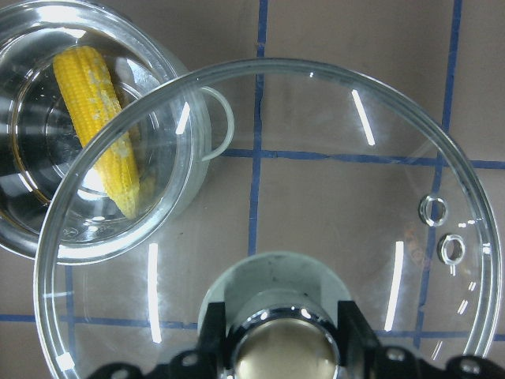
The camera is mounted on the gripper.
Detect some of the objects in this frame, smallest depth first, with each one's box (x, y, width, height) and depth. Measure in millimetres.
1. yellow corn cob: [53, 46, 87, 173]; 358 mm
2. metal ring: [419, 195, 29, 32]; 476 mm
3. metal ring: [438, 235, 28, 30]; 479 mm

